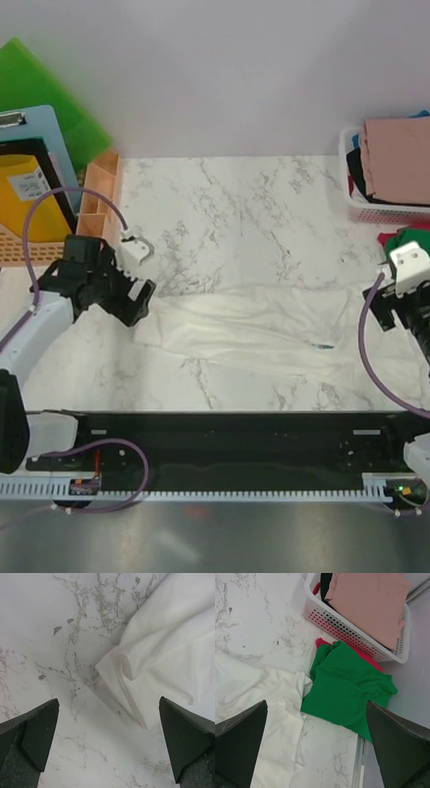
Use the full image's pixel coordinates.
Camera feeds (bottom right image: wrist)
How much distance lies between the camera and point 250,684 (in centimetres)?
35.4

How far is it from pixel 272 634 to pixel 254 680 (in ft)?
0.436

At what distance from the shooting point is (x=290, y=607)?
0.480m

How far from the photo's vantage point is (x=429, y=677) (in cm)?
43.8

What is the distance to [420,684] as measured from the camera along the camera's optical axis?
1.477 ft

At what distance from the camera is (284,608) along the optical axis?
0.469m

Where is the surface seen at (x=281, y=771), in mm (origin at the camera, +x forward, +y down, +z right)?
(343, 182, -82)

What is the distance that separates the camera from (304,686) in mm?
427

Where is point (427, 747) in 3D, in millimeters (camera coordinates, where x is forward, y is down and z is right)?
(67, 26, 40)

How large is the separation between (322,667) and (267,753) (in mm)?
216

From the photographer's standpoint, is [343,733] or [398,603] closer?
[343,733]

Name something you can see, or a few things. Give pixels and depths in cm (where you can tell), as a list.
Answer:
- green shirt (348, 687): 42.5 cm
- white mesh basket (354, 634)

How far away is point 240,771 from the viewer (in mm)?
96

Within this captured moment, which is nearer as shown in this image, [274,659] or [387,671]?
[274,659]

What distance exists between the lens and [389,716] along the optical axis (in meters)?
0.106

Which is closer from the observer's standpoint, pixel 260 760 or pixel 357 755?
pixel 260 760

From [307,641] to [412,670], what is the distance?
0.303 m

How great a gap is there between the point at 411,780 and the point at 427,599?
0.630m
